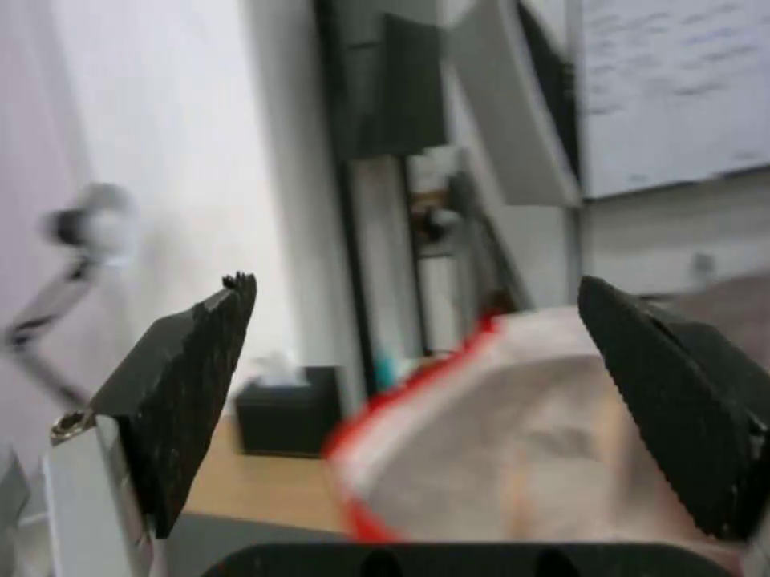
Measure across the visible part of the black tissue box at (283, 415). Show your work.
Real span ≈ 20.2 cm
Edges: (238, 420), (340, 409)
Span in pixels = √((340 − 238)² + (420 − 409)²) = 103 px
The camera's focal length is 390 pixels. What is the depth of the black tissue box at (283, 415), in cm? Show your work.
Depth = focal length × real span ÷ span in pixels = 390 × 20.2 ÷ 103 = 76.5 cm
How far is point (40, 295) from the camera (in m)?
0.97
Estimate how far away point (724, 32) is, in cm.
199.0
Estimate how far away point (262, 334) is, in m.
0.89
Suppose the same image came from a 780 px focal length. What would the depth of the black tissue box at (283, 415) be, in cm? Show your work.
Depth = focal length × real span ÷ span in pixels = 780 × 20.2 ÷ 103 = 153.0 cm
